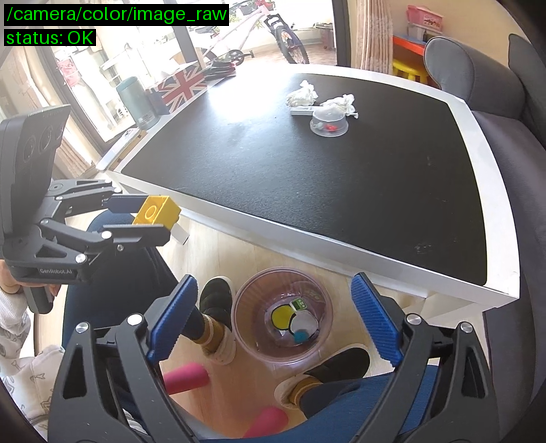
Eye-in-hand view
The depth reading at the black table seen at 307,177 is 0.250 metres.
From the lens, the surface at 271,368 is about 0.500 metres away.
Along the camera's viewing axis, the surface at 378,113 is 0.306 metres out.
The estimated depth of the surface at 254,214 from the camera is 0.236 metres.
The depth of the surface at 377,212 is 0.207 metres.
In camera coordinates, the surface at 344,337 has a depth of 0.512 metres.
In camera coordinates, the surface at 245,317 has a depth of 0.461 metres.
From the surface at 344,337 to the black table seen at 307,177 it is 0.496 metres.
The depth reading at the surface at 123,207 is 0.157 metres.
